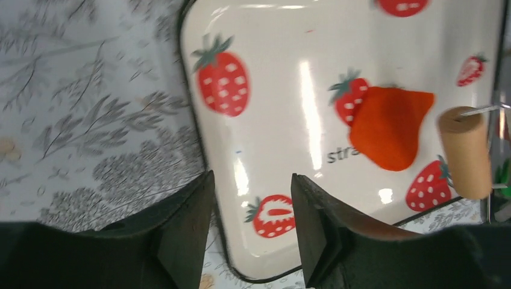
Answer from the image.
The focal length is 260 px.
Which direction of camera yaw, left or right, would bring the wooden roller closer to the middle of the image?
right
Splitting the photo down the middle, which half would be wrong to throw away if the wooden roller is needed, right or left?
right
